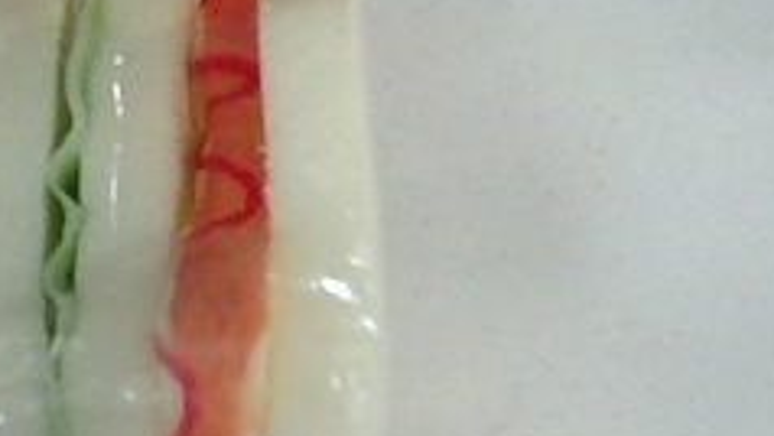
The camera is 19cm above the table.
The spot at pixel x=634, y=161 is 0cm above the table.
